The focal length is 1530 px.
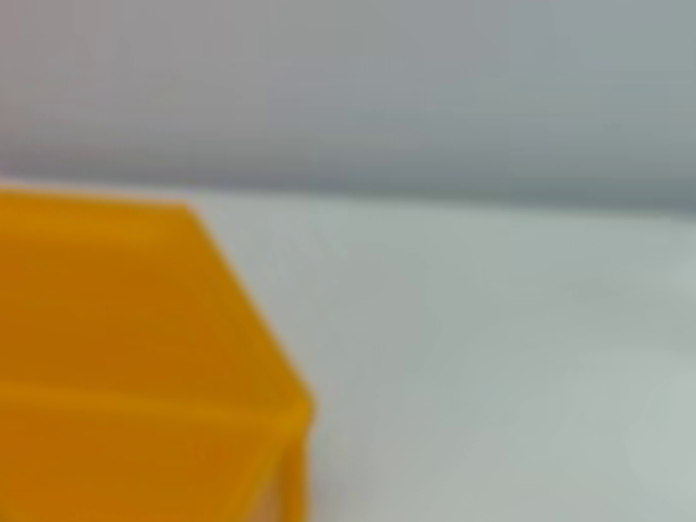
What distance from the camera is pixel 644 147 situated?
793 millimetres

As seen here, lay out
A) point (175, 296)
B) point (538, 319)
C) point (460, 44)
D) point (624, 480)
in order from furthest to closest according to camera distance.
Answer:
point (460, 44)
point (538, 319)
point (624, 480)
point (175, 296)

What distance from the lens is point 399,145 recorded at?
811 mm

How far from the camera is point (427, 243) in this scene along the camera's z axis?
2.360 ft

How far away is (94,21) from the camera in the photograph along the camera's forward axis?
0.809m

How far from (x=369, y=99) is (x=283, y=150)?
5.5 cm

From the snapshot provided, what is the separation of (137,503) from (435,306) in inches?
8.93

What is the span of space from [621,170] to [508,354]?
0.221 m

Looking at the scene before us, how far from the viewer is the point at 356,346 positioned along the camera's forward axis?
0.620 meters

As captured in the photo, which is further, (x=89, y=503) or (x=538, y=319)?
(x=538, y=319)

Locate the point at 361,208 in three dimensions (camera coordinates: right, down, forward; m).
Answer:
(0.007, -0.026, 0.762)

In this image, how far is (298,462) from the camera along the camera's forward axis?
442 mm

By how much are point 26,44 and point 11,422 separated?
399mm

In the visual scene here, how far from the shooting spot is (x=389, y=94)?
2.627 feet

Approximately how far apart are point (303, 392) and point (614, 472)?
134 millimetres

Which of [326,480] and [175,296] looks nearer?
[175,296]

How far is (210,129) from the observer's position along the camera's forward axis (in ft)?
2.702

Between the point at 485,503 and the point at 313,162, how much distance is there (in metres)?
0.346

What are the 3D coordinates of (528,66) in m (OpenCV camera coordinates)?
(0.092, -0.099, 0.784)

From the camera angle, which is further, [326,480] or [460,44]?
[460,44]

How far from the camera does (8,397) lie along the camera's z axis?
0.458 metres

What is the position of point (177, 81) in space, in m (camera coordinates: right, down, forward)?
(-0.087, -0.092, 0.816)

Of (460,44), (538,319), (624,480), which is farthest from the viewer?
(460,44)
